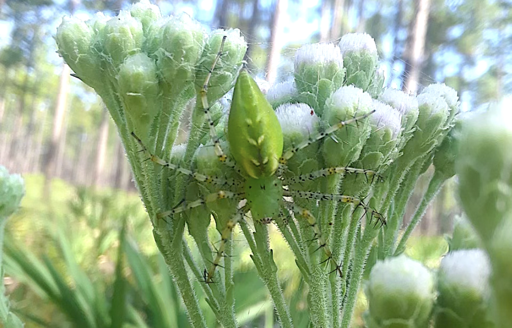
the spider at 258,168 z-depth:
8.8 centimeters
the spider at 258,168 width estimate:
3.3 centimeters
